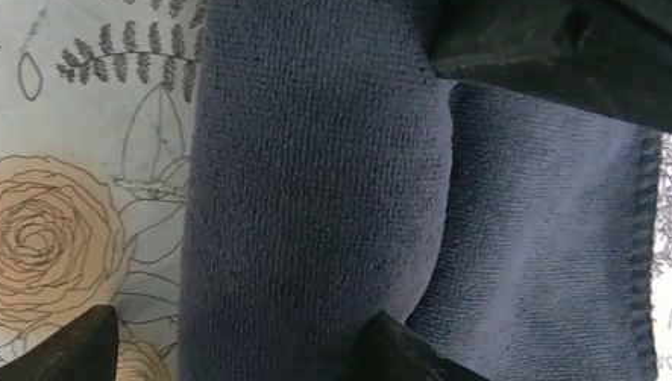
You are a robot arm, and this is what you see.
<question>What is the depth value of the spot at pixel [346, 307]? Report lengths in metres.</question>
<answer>0.132 metres</answer>
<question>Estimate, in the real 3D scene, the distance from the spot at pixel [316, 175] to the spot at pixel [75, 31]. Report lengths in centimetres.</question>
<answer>5.9 centimetres</answer>
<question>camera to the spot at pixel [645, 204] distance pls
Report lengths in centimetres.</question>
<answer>19.4 centimetres</answer>
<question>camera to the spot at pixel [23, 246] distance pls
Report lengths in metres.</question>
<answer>0.134 metres</answer>
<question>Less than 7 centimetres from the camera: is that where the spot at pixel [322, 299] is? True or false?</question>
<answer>False</answer>
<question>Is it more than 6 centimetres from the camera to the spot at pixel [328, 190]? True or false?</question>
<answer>True</answer>
